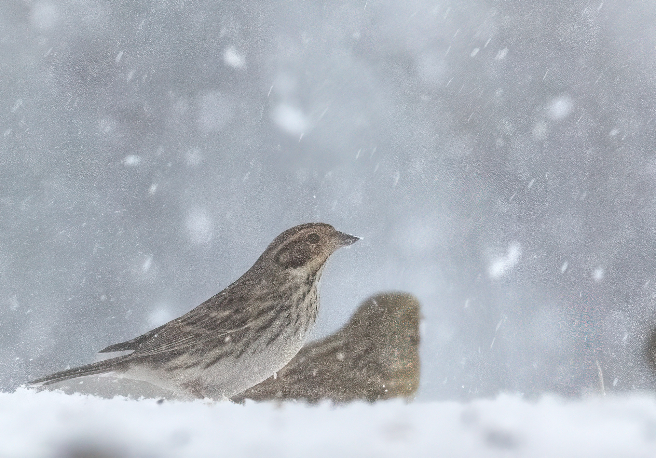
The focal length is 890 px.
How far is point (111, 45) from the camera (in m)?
0.452
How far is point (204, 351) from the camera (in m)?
0.325
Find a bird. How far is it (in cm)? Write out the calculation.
Pixel: (233, 325)
Edges: (25, 385), (359, 238)
Size in pixels = sqrt((359 - 25)^2 + (385 - 238)^2) = 365 px
True size: about 13.5 cm
Depth = focal length * true size / size in pixels = 890 * 13.5 / 365 = 32.9 cm
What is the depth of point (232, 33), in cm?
47.2
